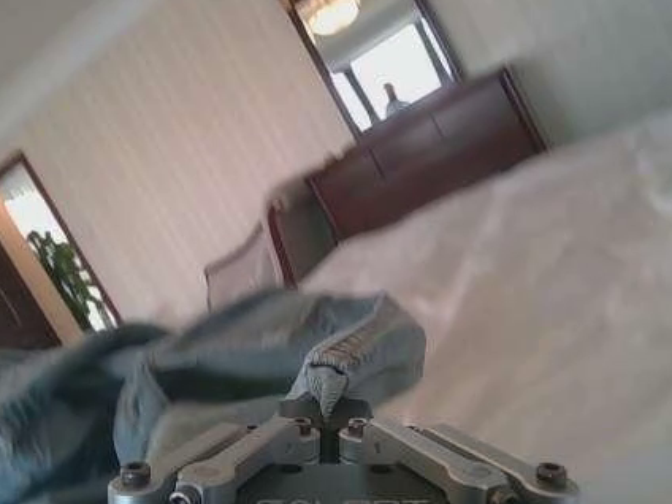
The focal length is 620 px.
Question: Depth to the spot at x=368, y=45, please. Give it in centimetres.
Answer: 351.8 cm

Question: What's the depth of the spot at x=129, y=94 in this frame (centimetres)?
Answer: 408.1 cm

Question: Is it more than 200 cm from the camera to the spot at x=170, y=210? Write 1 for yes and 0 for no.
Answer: 1

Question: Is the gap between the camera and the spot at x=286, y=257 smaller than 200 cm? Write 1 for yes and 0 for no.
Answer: 0

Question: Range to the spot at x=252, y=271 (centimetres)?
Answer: 351.5 cm

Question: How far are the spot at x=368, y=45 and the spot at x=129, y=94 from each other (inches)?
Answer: 65.5 in

